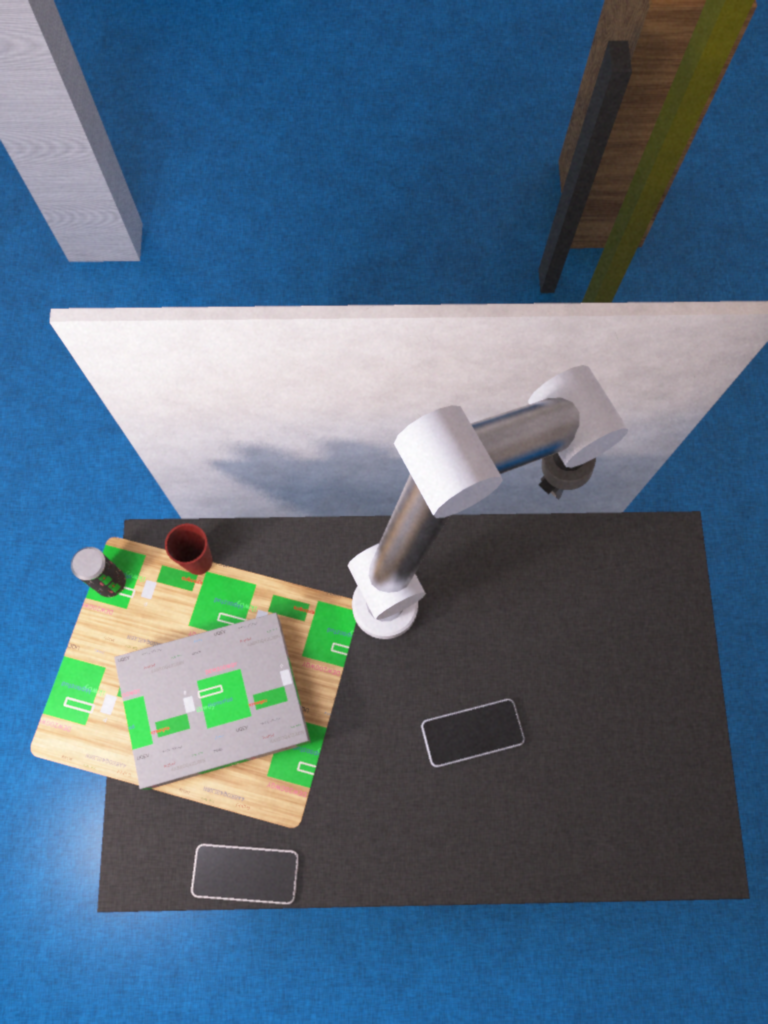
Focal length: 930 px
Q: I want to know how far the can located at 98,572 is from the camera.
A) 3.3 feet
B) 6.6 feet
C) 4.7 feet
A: C
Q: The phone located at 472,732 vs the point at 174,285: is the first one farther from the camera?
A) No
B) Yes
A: A
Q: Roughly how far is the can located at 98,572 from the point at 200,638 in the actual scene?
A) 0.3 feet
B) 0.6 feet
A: B
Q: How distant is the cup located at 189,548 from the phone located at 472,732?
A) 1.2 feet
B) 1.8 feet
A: B
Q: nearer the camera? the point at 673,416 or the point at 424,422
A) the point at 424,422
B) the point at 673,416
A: A
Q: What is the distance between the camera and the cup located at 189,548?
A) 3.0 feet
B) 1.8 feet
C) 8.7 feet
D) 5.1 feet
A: D
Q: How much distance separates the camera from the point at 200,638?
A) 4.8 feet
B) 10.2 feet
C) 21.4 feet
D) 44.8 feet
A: A
